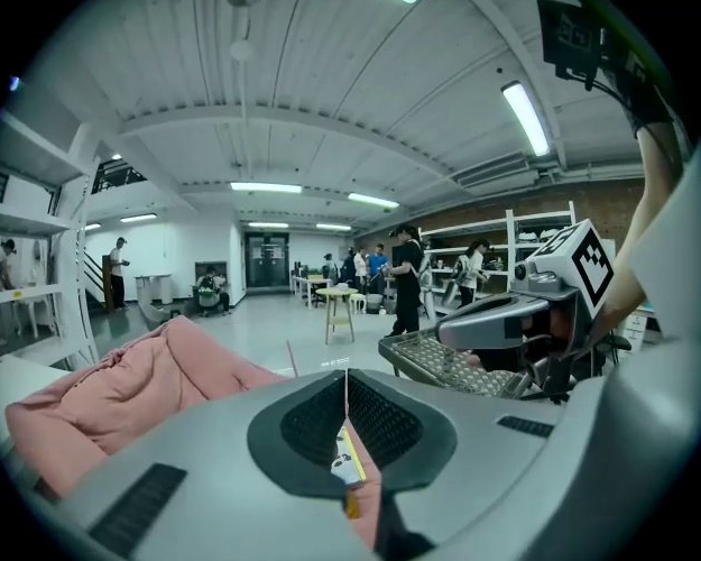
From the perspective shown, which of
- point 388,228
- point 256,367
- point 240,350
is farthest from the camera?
point 388,228

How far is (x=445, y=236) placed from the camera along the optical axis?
3622 mm

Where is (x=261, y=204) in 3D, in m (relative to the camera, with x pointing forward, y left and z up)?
(4.274, 2.519, 2.183)

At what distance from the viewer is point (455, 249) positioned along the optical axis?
297.1cm

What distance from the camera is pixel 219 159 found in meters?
2.04

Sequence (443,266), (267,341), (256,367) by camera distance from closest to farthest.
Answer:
(256,367) < (267,341) < (443,266)

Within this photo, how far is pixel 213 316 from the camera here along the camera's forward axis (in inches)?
124.87

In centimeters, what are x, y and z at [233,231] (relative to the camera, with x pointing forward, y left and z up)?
(431.0, 343.9, 146.5)

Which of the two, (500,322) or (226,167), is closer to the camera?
(500,322)

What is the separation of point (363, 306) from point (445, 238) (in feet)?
8.43

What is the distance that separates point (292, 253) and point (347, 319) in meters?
3.98

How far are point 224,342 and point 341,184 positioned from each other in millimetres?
3743

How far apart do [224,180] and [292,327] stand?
3.28 metres

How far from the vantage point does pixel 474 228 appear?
2768 millimetres

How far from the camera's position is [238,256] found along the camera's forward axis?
16.264 feet

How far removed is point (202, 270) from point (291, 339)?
3.45 metres

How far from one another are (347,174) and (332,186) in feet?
2.08

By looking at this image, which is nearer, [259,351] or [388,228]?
[259,351]

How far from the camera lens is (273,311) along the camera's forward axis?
3.97 metres

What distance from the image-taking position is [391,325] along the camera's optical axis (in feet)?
9.75

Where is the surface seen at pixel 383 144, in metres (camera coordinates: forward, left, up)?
(1.943, -0.452, 1.870)

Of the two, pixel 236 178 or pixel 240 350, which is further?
pixel 236 178

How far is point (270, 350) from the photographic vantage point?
6.453ft
